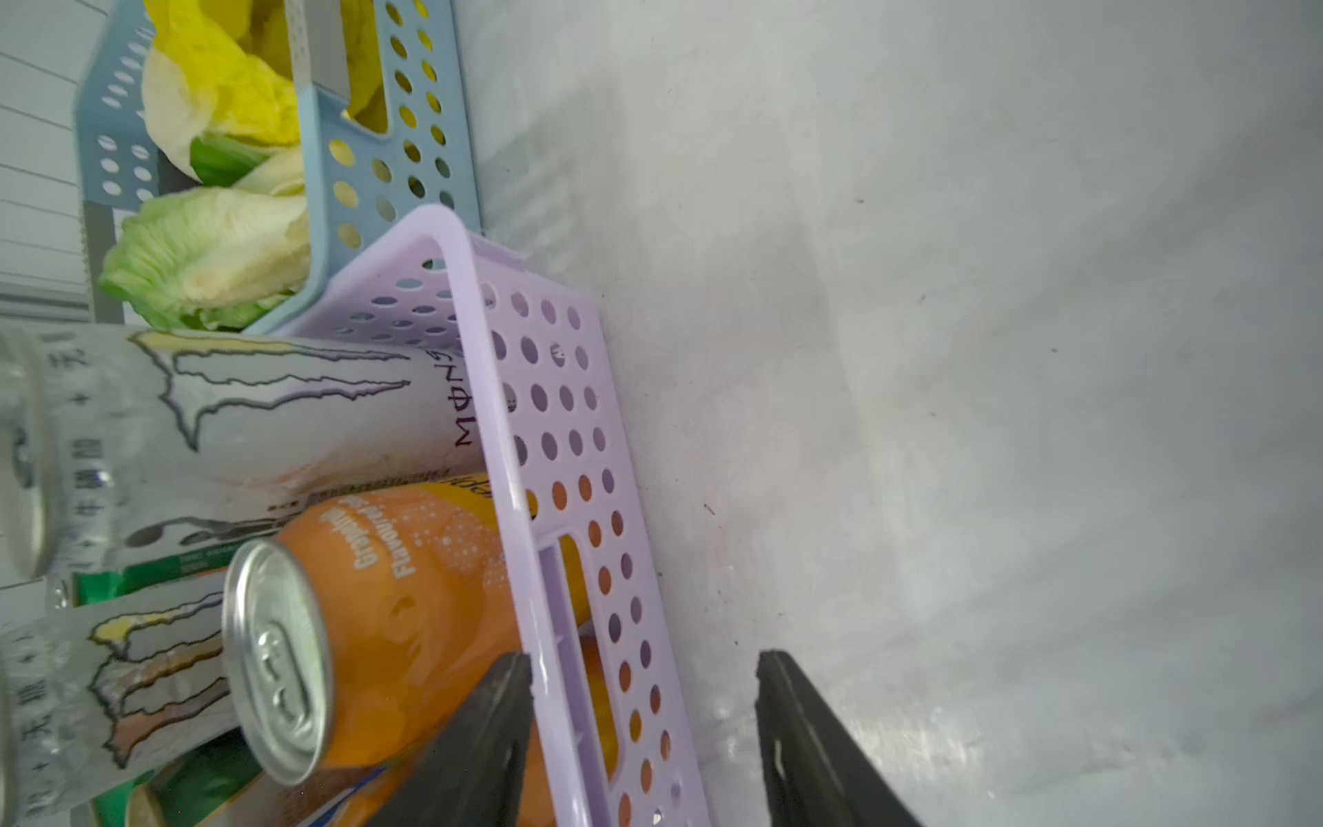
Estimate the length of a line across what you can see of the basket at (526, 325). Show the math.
Actual size ~ 20.5 cm
Edge pixels: (386, 234), (701, 781)
Size in pixels = sqrt((701 - 386)**2 + (781 - 234)**2) = 631 px
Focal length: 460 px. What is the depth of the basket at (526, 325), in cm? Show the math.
Depth = focal length * actual size / size in pixels = 460 * 20.5 / 631 = 14.9 cm
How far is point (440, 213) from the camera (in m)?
0.125
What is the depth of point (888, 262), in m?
0.144
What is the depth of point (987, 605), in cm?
13.4
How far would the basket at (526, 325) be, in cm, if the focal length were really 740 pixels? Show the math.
Depth = focal length * actual size / size in pixels = 740 * 20.5 / 631 = 24.0 cm
